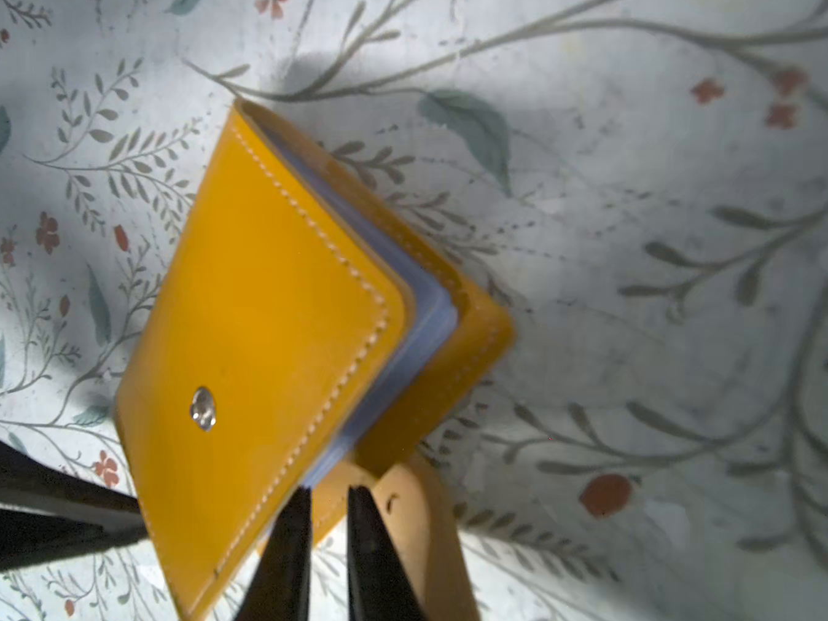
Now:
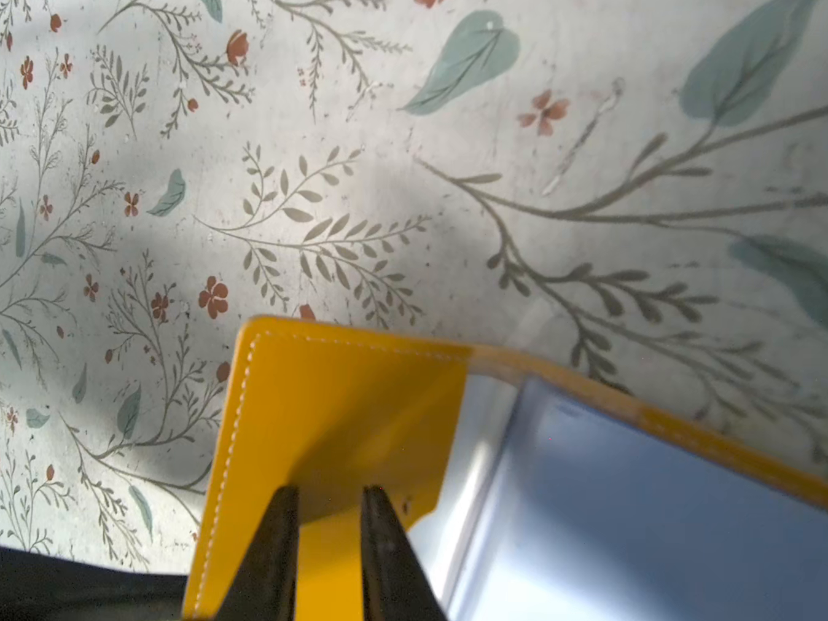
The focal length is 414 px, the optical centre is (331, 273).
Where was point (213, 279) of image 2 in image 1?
[44, 214]
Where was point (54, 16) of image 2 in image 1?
out of view
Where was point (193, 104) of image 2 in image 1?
[4, 35]
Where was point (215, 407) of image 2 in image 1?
[62, 342]
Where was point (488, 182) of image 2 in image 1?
[240, 74]
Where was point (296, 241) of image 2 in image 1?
[103, 163]
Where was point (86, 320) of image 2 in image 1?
out of view
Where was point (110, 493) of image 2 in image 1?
out of view
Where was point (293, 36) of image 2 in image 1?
out of view
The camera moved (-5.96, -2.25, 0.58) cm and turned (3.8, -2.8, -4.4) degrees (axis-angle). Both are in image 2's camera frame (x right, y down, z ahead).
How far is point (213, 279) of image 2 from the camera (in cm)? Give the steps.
Match in image 1: (44, 214)
Lens distortion: small
With the camera's turn undone = (44, 214) rotated by (-3.8, 2.8, 4.4) degrees = (79, 223)
Disparity in x = 79 − 213 = -134 px
Pixels from centre = 79 − 331 = -252 px
Depth = (focal length × move right − pixels from centre × move ahead) / disparity = (414 × (-5.96) − (-252) × 0.58) / (-134) = (-2467.44 − (-146.16)) / (-134) = -2321.28 / (-134) = 17.3 cm
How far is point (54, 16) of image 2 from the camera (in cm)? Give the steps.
Match in image 1: out of view, so can't triangulate
Estimated depth ≈ 23.0 cm
